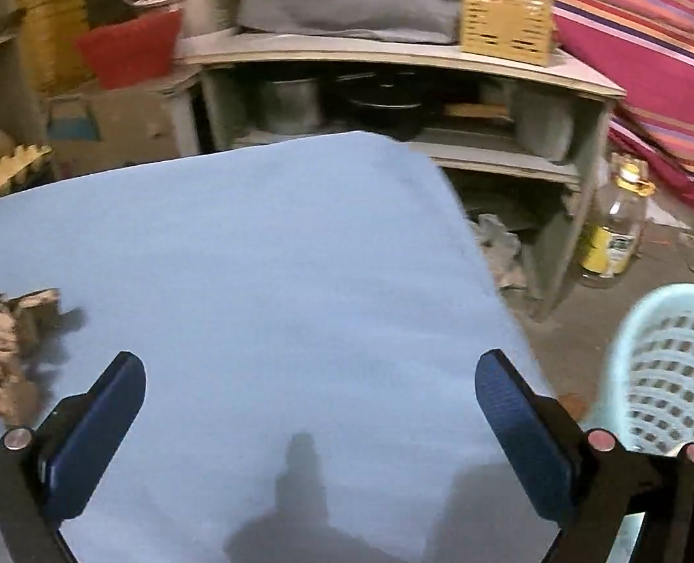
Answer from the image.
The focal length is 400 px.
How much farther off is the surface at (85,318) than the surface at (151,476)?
Approx. 0.073m
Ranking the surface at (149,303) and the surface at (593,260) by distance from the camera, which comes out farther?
The surface at (593,260)
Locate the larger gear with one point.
Not in this picture
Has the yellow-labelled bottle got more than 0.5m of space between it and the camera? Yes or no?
Yes
